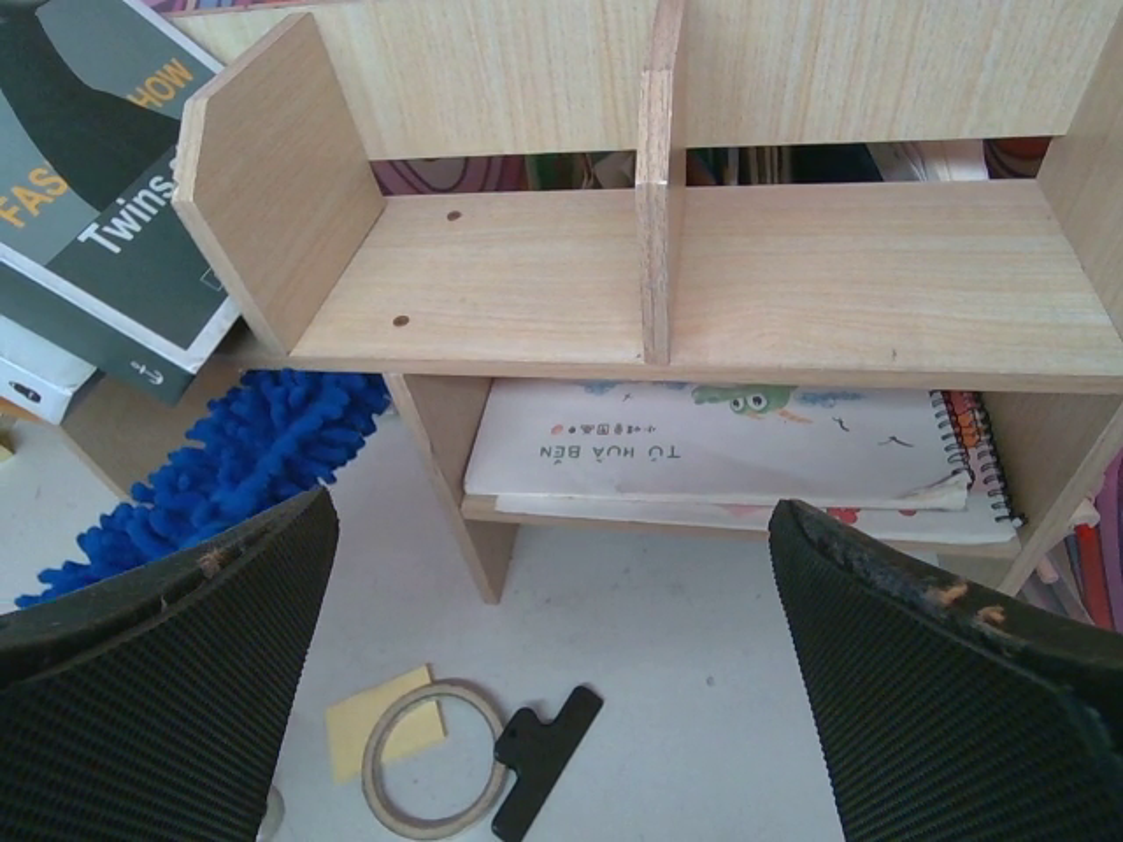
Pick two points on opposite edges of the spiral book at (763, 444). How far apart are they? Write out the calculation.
True size ≈ 27.8 cm
Edges: (477, 436), (960, 451)
Size in the image = √((960 - 477)² + (451 - 436)²) = 483 px
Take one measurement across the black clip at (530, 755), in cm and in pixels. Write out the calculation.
True size ≈ 4.3 cm
Edges: (501, 738), (561, 774)
Size in the image = √((561 - 501)² + (774 - 738)²) = 70 px
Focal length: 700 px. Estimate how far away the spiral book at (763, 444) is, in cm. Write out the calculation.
Distance from the camera = focal length · true size / size in the image = 700 · 27.8 / 483 = 40.3 cm
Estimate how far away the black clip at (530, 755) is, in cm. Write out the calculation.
Distance from the camera = focal length · true size / size in the image = 700 · 4.3 / 70 = 43.0 cm
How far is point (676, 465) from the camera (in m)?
0.406
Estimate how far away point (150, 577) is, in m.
0.094
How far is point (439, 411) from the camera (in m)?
0.395
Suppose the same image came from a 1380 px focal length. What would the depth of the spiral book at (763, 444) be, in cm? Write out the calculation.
Distance from the camera = focal length · true size / size in the image = 1380 · 27.8 / 483 = 79.4 cm
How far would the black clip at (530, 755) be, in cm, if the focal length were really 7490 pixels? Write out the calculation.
Distance from the camera = focal length · true size / size in the image = 7490 · 4.3 / 70 = 460.1 cm
